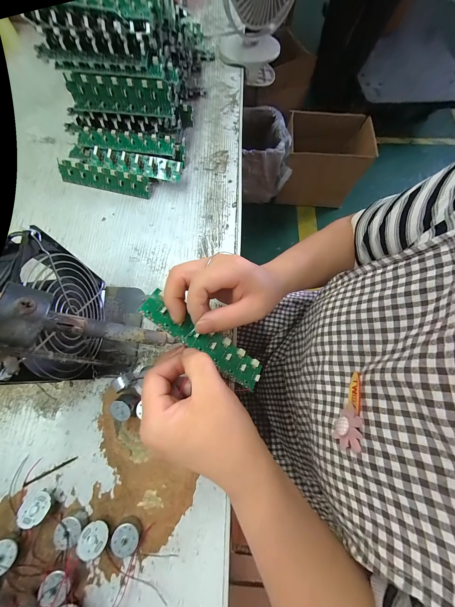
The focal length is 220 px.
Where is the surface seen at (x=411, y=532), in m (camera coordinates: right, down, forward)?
(0.118, 0.147, 0.138)

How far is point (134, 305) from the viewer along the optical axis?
0.28 metres

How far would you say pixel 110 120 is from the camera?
0.32 m

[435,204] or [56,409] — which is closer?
[435,204]

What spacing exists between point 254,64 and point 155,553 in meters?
0.79

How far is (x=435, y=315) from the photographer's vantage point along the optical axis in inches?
6.35

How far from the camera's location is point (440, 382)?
0.444 ft

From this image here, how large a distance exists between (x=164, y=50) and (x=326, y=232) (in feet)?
1.11

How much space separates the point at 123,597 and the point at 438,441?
0.29 m

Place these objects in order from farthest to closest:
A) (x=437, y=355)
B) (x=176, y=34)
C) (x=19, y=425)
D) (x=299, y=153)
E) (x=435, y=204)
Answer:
(x=299, y=153) → (x=176, y=34) → (x=19, y=425) → (x=435, y=204) → (x=437, y=355)

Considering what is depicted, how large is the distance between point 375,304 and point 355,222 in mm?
163

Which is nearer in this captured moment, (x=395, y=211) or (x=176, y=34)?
(x=395, y=211)

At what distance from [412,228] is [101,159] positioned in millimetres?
407

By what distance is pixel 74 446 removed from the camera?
0.742ft

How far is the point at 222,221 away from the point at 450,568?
1.190 feet

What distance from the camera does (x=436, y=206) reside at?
19.8 cm

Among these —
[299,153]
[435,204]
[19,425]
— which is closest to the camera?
[435,204]

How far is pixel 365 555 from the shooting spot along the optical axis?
158mm

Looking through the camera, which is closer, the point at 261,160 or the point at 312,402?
the point at 312,402

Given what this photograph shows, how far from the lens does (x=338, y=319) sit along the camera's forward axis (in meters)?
0.23

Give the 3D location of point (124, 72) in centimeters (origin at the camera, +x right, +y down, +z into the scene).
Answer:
(-13.6, -30.3, 28.3)

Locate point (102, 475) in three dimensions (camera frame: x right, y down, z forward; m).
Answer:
(-0.127, 0.175, 0.220)

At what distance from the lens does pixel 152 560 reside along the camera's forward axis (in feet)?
0.66
